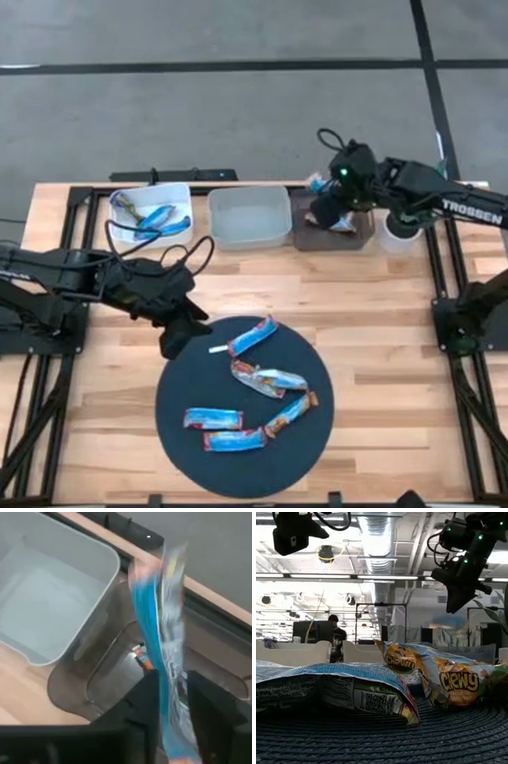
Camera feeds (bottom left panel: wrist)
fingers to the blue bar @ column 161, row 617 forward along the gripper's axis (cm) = 1.5
